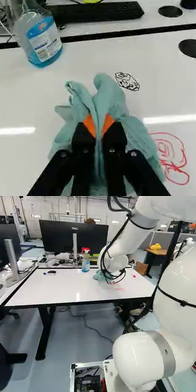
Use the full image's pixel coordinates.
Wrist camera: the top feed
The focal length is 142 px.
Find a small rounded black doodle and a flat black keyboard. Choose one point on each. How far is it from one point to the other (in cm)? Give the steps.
Small rounded black doodle: pixel (127, 81), depth ≈ 37.0 cm
Flat black keyboard: pixel (95, 12), depth ≈ 52.1 cm
Offset in the image plane ≈ 28.2 cm
Depth offset = 52.1 − 37.0 = 15.1 cm
Total distance = √(offset in the image plane² + depth offset²) = √(28.2² + 15.1²) = 32.0 cm
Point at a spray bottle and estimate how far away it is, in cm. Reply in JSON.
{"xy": [43, 44], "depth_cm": 36.9}
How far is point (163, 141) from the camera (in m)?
0.278
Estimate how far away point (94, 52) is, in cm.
44.3
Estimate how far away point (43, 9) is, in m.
0.340
